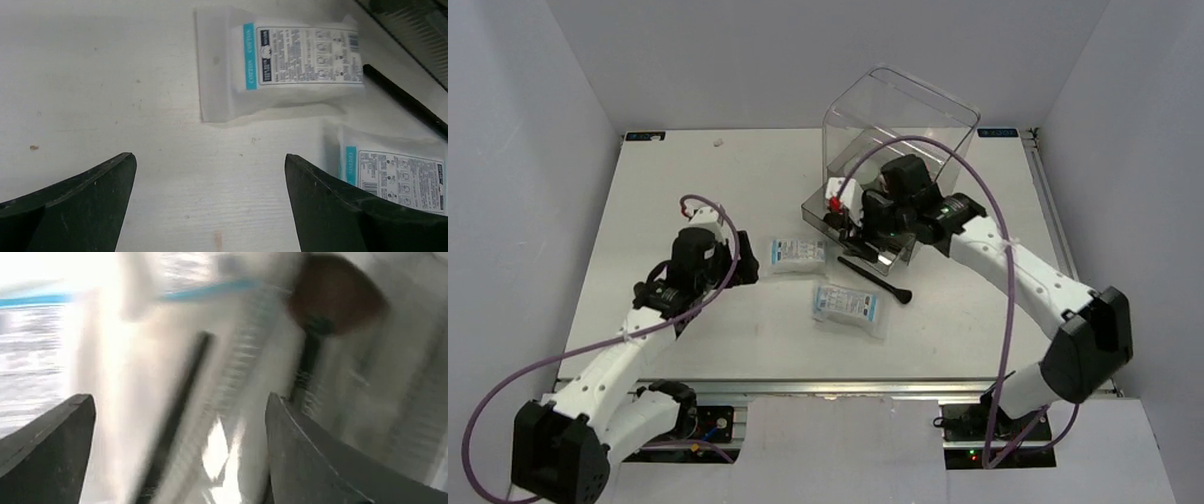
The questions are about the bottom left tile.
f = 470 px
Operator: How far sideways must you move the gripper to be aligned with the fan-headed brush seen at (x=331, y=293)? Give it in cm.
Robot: Maybe 8.5 centimeters to the right.
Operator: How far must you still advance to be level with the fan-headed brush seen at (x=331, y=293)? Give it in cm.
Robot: 12.6 centimeters in the pointing direction.
